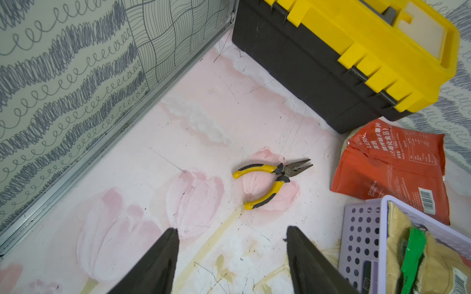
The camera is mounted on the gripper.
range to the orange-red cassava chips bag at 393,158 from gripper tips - 17.6 inches
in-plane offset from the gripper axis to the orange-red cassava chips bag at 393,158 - right: 14.1 inches, down: 4.2 inches
